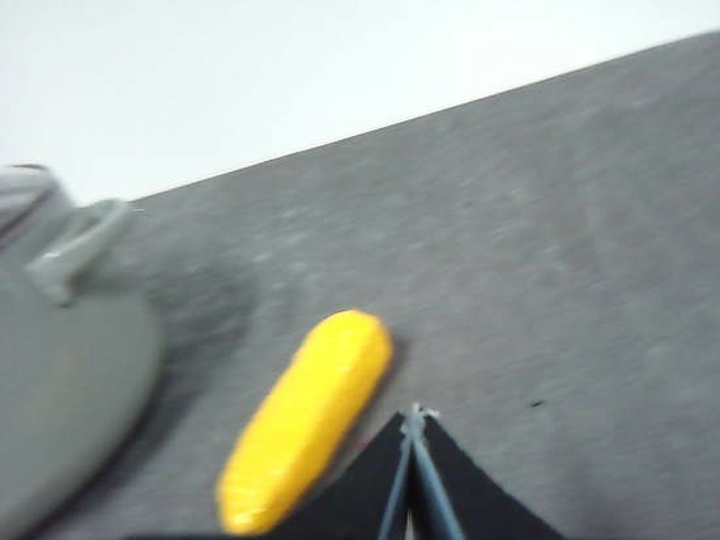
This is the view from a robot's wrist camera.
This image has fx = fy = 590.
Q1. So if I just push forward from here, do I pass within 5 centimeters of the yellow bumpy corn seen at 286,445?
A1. No

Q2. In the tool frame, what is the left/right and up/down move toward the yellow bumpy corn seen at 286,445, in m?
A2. It's 0.06 meters left and 0.08 meters down.

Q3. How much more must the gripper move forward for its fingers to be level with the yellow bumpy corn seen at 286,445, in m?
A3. Around 0.13 meters forward.

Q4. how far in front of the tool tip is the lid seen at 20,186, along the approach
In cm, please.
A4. About 21 centimeters.

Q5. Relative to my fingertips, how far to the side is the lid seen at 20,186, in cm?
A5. I'd say 21 centimeters left.

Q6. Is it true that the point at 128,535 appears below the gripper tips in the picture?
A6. Yes.

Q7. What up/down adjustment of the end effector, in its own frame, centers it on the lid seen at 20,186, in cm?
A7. You'd move 2 centimeters up.

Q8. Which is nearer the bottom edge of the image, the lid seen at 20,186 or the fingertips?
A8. The fingertips are closer to the bottom edge than the lid seen at 20,186.

